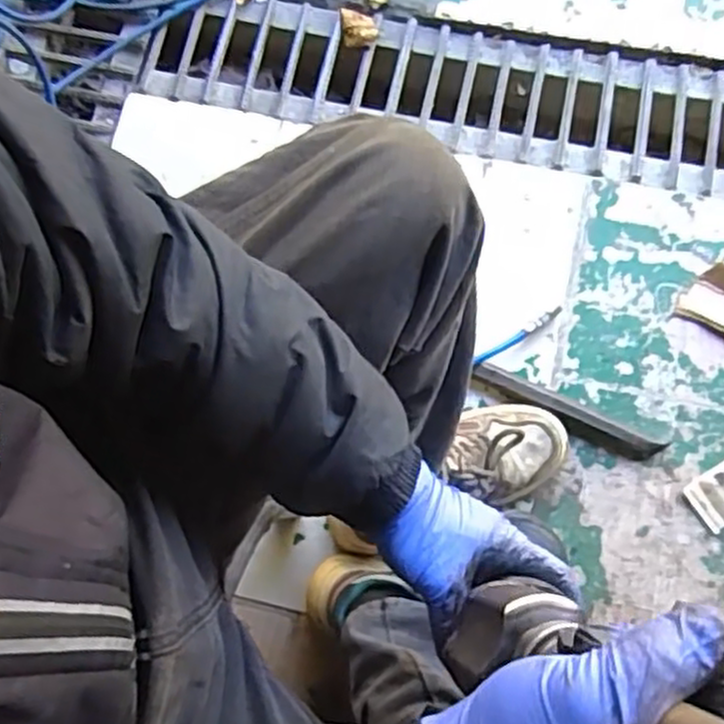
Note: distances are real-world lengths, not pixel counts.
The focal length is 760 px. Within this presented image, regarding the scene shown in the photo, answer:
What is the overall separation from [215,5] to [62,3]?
229 millimetres

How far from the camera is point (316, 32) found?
43.62 inches

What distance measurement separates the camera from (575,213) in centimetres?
102.0

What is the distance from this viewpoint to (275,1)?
1.113 meters

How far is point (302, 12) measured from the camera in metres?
1.107

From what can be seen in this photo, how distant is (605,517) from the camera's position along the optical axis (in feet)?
3.078

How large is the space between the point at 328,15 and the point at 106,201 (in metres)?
0.878

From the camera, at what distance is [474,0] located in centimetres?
109.6

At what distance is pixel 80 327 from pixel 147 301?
1.49 inches

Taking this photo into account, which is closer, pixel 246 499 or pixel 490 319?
pixel 246 499

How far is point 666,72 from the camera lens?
3.536 feet

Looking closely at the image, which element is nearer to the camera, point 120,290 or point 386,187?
point 120,290

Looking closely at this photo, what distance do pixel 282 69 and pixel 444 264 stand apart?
2.571 feet

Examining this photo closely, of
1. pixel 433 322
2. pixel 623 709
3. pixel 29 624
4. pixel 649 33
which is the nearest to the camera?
pixel 29 624

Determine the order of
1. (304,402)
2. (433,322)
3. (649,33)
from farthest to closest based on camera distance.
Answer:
(649,33), (433,322), (304,402)

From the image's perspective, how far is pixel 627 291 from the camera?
100.0 centimetres

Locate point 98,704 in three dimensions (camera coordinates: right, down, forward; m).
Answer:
(-0.089, 0.116, 0.258)

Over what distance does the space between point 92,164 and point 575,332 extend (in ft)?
2.504

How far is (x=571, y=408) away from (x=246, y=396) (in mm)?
627

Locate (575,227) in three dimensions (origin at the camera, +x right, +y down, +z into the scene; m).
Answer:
(0.283, -0.180, 1.018)

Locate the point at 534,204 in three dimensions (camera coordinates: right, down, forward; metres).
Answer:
(0.231, -0.212, 1.023)

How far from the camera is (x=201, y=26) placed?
3.798ft
